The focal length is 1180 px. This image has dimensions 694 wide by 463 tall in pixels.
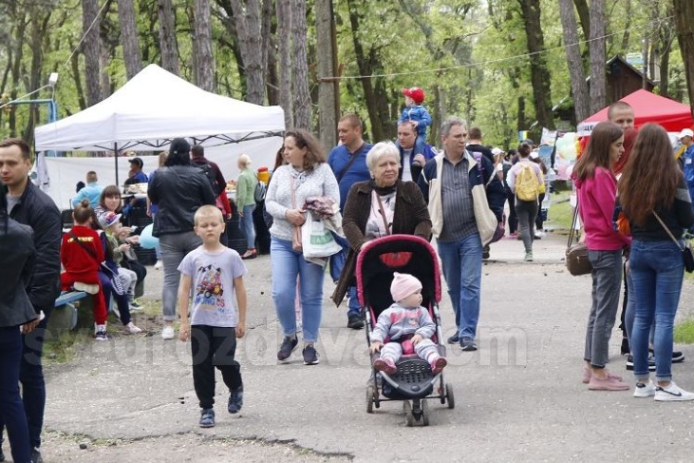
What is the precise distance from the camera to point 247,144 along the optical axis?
94.3ft

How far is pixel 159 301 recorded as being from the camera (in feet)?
51.4

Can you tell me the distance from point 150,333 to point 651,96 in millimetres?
17691

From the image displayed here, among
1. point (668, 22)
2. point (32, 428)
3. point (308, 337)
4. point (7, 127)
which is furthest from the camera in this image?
point (7, 127)

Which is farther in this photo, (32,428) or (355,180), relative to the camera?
(355,180)

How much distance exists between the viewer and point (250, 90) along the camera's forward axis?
28.8 meters

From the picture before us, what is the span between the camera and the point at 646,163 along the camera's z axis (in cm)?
805

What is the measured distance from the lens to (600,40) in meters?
30.0

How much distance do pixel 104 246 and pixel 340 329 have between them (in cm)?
270

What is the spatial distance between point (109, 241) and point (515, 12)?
4046 centimetres

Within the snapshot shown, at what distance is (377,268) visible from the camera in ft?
28.0

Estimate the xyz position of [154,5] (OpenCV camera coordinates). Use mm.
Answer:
(-6736, -7899, 41127)

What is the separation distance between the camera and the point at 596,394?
8.55 meters

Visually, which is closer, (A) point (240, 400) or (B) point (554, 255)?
(A) point (240, 400)

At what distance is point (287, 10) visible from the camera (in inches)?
1027

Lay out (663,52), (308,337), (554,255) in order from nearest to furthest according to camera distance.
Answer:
(308,337) → (554,255) → (663,52)

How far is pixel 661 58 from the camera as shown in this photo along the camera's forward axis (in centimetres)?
5155

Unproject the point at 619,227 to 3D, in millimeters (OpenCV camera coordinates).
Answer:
(1920, -27, 8410)

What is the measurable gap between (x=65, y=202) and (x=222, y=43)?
18.9 meters

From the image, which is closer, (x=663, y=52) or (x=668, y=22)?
(x=668, y=22)

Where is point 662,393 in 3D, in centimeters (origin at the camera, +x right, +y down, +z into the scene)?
(218, 112, 825)

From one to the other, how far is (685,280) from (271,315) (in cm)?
510

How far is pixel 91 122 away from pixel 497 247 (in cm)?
763
